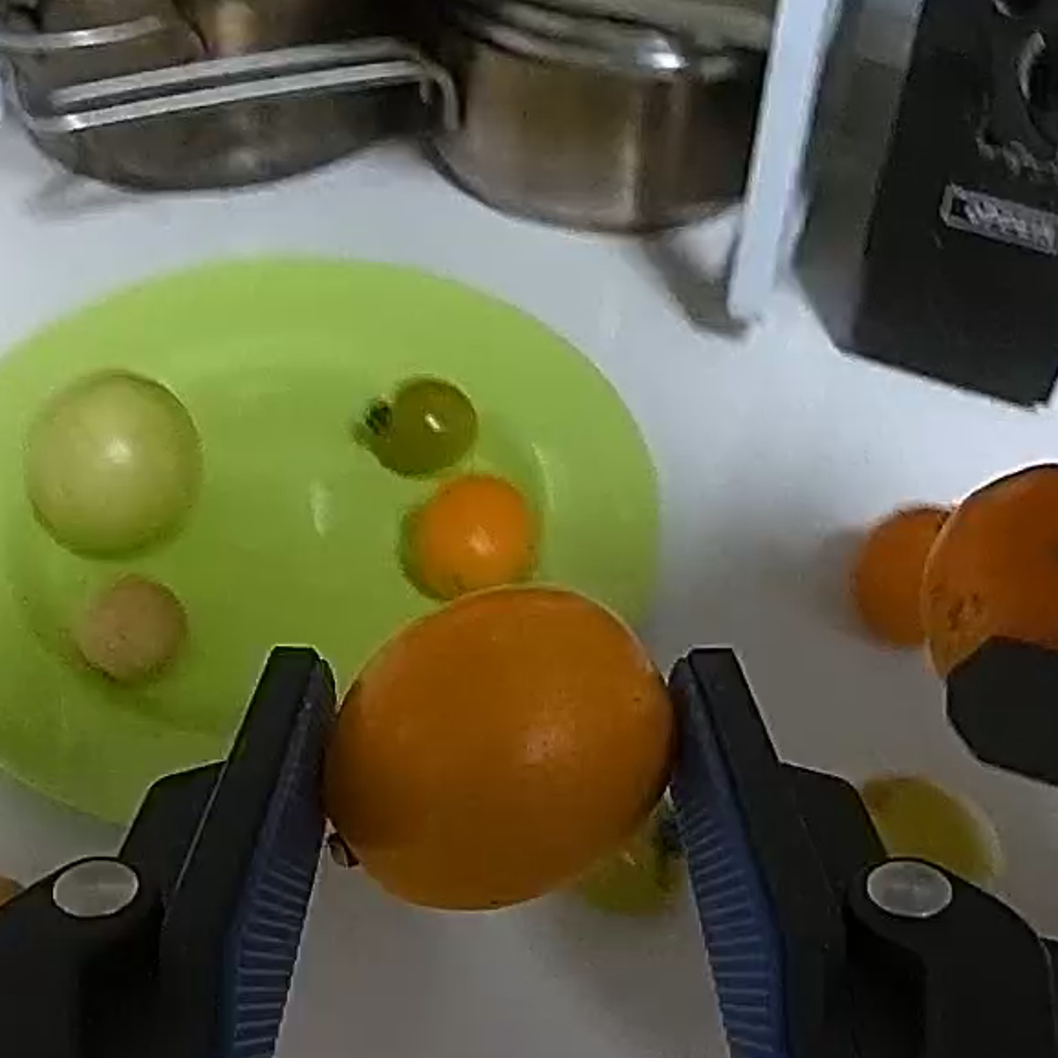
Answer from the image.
- In a horizontally mirrored copy of this shot, the bigger orange at (507, 738) sits on which side of the small orange citrus fruit at (1057, 557), right or left?
= right
- Suppose this photo were printed on window glass so it reads correctly from indoors. Seen from outdoors, is the small orange citrus fruit at (1057, 557) to the left or right of the bigger orange at (507, 738)?
= left
